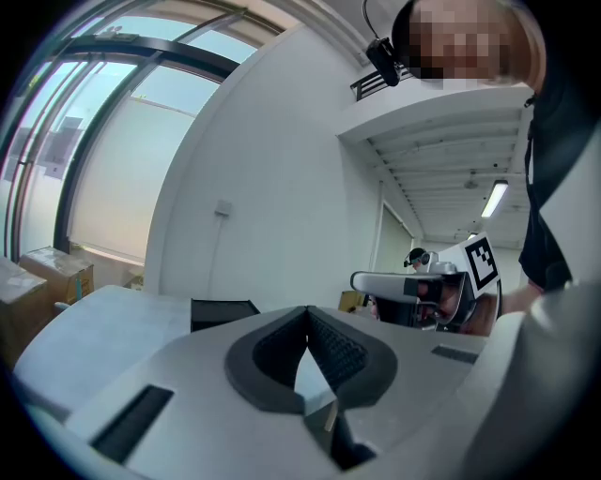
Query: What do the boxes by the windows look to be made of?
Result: Cardboard
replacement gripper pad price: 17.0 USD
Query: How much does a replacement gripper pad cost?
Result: A replacement gripper pad costs 17.0 USD.
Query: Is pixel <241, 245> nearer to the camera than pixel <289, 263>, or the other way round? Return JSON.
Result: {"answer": "pixel <241, 245>"}
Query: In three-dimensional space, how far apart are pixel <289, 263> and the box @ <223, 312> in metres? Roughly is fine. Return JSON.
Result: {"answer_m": 0.68}
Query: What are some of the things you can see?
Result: Windows, boxes, a white wall, people, a ceiling light, a square marker, gripper jaws
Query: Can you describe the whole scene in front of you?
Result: I'm looking across a bright, white-walled room through a wide fisheye view, with my gripper's dark jaws at the bottom. There are tall windows and some boxes on the left, and on the right a person in dark clothing leans in near a device bearing a black-and-white square marker. Another person is partly visible further back.
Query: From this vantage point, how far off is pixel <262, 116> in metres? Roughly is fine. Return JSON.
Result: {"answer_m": 0.85}
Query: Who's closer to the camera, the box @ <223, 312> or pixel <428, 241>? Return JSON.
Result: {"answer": "box @ <223, 312>"}
